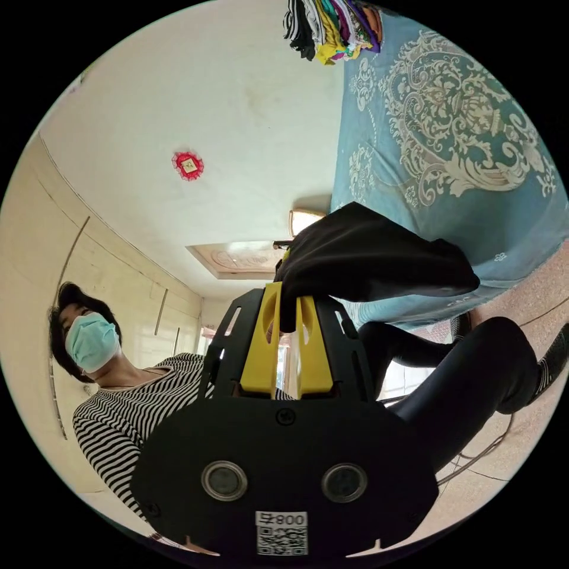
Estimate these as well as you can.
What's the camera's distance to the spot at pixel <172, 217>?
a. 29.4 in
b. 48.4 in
b
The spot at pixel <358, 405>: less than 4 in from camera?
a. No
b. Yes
b
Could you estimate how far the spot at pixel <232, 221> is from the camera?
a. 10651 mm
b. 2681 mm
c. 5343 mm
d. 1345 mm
d
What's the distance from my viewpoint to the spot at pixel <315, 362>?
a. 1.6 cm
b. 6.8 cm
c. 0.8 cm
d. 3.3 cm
b
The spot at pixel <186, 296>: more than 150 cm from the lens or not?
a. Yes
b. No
a
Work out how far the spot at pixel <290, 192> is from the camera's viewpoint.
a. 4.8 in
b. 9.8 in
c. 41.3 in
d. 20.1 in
c
